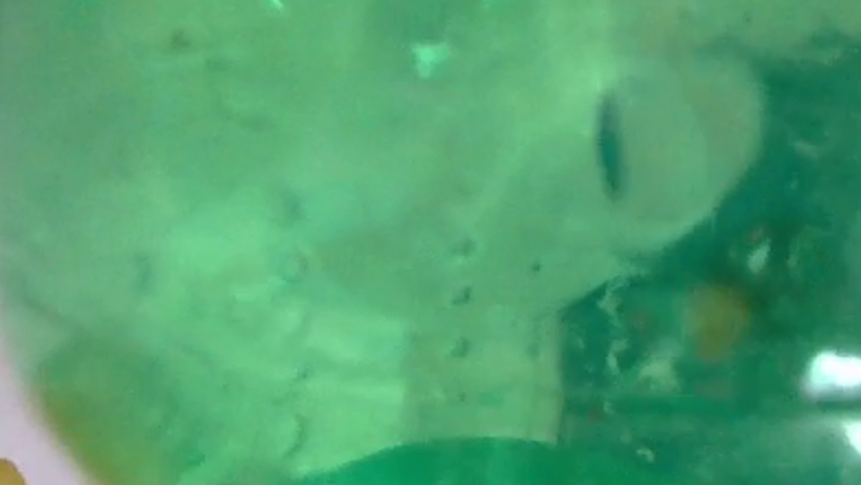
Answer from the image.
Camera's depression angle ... 24 deg
